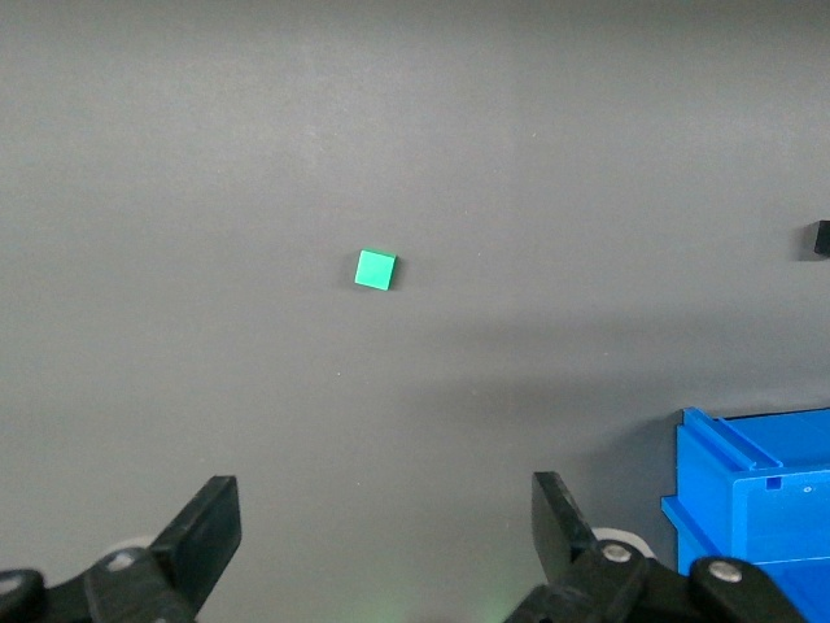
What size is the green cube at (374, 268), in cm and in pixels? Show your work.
Actual span: about 3.8 cm
Endpoints: (371, 286), (379, 250)
Span in the image = sqrt((379 - 371)^2 + (286 - 250)^2) = 37 px
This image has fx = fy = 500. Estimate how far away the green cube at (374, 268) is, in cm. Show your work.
Depth = focal length * actual span / span in the image = 500 * 3.8 / 37 = 51.4 cm
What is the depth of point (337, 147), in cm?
53.0
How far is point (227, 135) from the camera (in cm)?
53.0
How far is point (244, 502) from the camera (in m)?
0.629
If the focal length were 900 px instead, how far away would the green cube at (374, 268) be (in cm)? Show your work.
Depth = focal length * actual span / span in the image = 900 * 3.8 / 37 = 92.4 cm
